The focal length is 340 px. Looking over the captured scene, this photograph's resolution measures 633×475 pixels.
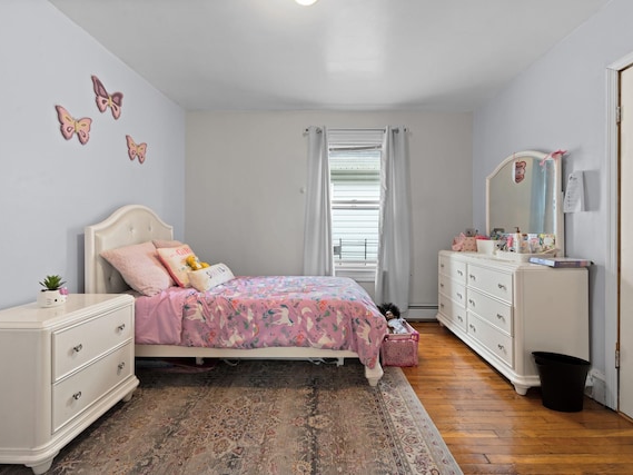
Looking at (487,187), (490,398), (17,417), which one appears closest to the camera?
(17,417)

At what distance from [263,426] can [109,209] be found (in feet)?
6.80

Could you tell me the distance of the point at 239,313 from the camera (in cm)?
238

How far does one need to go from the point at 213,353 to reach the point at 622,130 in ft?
9.72

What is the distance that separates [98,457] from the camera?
5.47ft

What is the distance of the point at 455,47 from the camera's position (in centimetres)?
265

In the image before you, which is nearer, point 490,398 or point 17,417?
point 17,417

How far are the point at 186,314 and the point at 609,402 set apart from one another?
278 cm

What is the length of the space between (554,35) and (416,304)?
2.90 m

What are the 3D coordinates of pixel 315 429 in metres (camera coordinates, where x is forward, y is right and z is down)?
(1.88, 0.00, 1.07)

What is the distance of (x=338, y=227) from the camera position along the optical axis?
4.27 meters

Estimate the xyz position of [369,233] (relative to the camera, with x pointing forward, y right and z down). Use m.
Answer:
(4.25, 0.67, -0.06)

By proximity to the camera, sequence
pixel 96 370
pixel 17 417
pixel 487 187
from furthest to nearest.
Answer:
pixel 487 187, pixel 96 370, pixel 17 417

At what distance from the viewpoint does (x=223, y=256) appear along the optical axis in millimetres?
4186

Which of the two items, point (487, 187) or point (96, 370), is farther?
point (487, 187)

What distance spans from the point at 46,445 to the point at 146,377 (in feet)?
3.41

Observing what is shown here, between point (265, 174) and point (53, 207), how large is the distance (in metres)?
2.29

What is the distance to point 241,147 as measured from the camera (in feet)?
13.6

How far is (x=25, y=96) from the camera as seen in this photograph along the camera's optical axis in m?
2.00

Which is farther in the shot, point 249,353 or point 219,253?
point 219,253

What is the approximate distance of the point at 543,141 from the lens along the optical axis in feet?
9.04

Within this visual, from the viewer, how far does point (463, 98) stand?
3.68 meters

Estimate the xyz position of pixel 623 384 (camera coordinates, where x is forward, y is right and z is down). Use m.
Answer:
(1.99, 1.82, 0.87)
